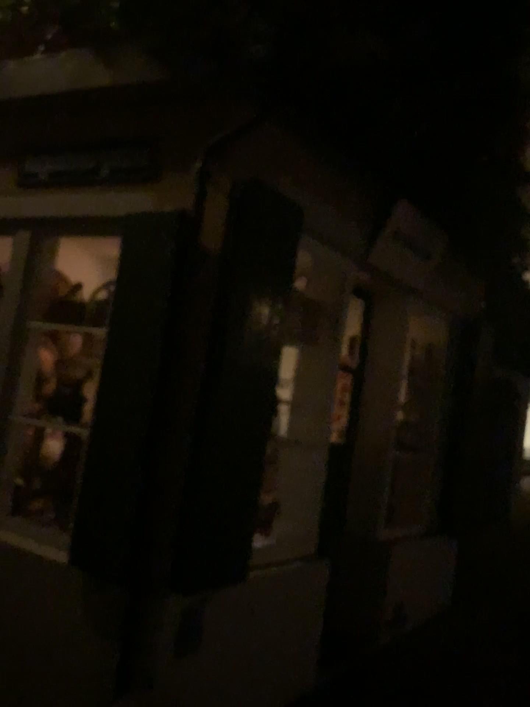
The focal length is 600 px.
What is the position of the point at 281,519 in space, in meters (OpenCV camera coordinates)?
(0.10, 0.99, 3.44)

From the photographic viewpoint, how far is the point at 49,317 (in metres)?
3.02

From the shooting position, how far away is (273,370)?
2676mm

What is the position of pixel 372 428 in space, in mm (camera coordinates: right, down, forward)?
(740, 560, 4090)

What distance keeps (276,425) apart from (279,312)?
0.97 metres

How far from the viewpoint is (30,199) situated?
3074mm

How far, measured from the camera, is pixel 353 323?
3.87 meters

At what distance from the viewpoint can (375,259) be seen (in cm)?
361

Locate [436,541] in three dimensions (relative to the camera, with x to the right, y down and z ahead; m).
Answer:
(1.28, 1.45, 4.45)

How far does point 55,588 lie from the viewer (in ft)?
8.55

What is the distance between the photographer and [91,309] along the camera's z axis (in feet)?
9.84

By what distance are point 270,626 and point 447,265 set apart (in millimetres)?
2717

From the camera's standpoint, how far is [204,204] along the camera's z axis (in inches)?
98.5

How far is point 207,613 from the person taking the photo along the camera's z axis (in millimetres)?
2539
